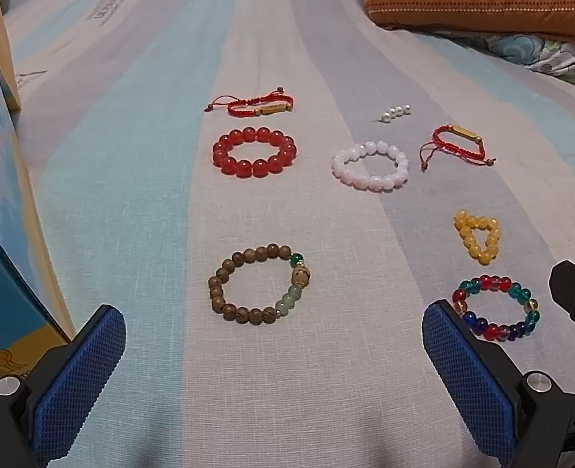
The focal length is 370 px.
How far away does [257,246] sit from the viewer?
24.5cm

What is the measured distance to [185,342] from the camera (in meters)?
0.194

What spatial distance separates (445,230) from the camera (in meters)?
0.268

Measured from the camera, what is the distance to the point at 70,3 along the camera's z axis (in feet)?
2.785

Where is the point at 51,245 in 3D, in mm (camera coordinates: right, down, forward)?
(-175, 11, 234)

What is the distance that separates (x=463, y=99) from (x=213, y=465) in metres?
0.526

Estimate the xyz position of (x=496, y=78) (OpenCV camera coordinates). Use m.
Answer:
(0.411, -0.292, 0.583)

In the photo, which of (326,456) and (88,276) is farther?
(88,276)

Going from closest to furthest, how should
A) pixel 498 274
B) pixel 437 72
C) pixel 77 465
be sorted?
1. pixel 77 465
2. pixel 498 274
3. pixel 437 72

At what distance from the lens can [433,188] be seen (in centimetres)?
30.2

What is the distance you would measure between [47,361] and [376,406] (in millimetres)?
158

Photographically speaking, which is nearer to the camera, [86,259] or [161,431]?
[161,431]

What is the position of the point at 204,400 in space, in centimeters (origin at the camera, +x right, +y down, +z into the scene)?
(-4.2, 8.7, 17.3)

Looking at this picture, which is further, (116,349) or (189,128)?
(189,128)

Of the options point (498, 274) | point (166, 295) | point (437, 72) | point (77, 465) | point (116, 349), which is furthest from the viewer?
point (437, 72)

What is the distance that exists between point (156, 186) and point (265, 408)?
0.193 metres

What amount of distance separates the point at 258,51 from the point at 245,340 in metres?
0.521

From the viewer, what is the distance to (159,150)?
12.54 inches

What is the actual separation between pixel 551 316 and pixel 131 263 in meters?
0.300

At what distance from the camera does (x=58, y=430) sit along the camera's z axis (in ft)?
0.205

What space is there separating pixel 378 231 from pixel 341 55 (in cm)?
43.3

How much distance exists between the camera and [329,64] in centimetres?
52.9

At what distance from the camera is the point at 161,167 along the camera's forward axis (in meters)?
0.301
